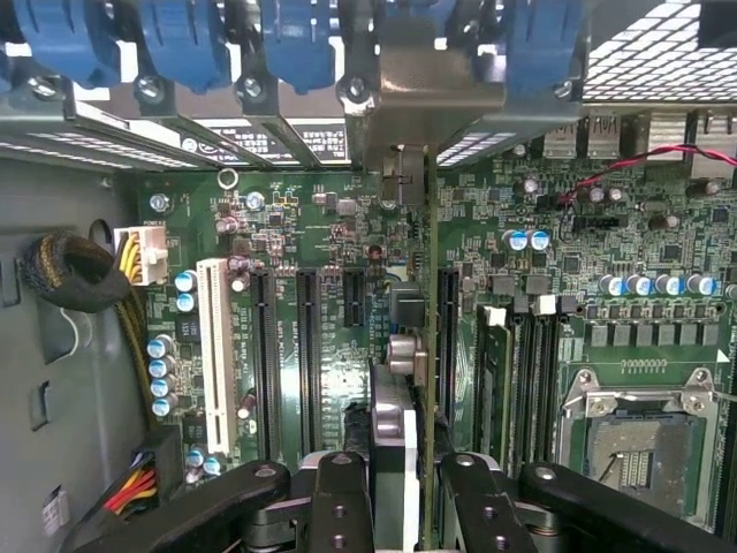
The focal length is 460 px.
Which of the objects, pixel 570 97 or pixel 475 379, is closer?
pixel 570 97

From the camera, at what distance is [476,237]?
202 mm

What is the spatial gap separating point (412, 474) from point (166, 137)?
0.363ft

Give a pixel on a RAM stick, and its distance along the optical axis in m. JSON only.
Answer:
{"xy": [495, 380], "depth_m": 0.188}

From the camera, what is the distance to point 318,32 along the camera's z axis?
0.248 ft

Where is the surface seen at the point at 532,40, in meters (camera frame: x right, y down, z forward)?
(0.028, -0.040, 0.075)

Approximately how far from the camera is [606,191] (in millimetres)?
190

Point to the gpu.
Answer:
[430, 347]

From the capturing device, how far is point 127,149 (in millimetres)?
131

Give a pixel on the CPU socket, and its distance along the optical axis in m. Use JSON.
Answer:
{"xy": [635, 444], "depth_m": 0.215}

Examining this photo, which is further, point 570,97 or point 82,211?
point 82,211

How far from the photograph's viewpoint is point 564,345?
0.689ft

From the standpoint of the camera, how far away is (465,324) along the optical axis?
0.207m

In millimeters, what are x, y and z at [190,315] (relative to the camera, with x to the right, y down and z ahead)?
(-78, 15, 200)

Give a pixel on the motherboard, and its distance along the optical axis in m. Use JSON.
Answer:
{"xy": [311, 229], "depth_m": 0.200}

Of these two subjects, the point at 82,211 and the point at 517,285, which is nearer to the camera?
the point at 82,211

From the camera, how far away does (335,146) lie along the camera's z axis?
0.145 m

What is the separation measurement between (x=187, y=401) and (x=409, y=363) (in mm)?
128

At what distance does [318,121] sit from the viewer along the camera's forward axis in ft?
0.336

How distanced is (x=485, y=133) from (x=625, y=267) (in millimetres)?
137

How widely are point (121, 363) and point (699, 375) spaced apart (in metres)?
0.266
